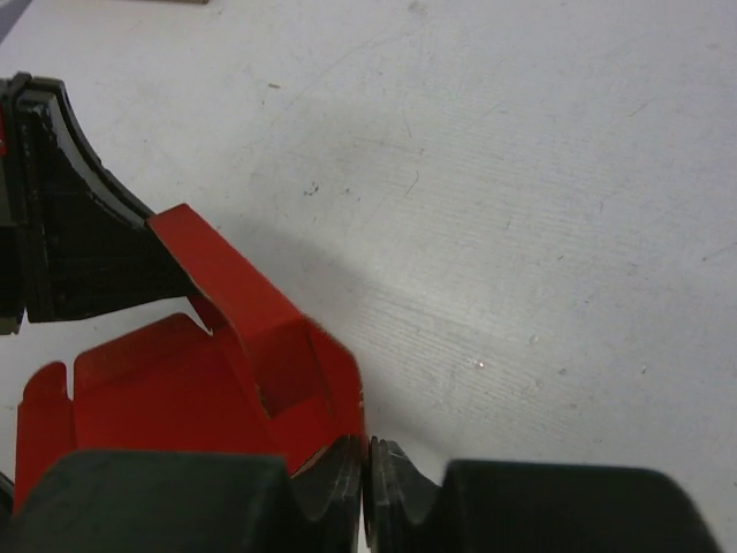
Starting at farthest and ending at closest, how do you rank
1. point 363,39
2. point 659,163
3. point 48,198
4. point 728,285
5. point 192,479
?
point 363,39
point 659,163
point 728,285
point 48,198
point 192,479

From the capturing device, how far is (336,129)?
1.081 feet

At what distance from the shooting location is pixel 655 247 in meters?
0.240

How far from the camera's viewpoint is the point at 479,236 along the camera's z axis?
271 millimetres

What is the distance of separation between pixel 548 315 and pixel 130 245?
21.7cm

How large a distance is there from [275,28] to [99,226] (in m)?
0.264

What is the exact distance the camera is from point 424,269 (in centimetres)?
27.4

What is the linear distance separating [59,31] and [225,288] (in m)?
0.505

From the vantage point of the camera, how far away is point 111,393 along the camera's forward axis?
0.681 feet

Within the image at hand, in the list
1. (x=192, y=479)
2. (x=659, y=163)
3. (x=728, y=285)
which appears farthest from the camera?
(x=659, y=163)

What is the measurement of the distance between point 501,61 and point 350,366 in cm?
26.3

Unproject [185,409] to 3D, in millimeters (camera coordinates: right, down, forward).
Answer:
(-82, 61, 205)

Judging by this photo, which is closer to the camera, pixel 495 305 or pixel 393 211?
pixel 495 305

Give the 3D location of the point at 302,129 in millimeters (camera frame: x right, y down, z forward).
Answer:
(-48, -109, 339)

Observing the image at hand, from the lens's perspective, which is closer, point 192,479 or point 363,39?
point 192,479

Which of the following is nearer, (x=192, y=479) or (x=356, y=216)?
(x=192, y=479)

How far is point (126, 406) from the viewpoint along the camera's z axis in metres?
0.203

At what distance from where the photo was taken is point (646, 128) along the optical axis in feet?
0.866

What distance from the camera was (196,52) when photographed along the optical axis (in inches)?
15.94

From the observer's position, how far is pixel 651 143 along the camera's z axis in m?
0.260

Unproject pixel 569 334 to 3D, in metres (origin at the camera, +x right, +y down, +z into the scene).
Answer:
(0.107, 0.032, 0.238)

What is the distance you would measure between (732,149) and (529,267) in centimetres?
12.7

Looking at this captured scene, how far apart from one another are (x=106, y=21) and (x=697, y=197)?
1.786ft
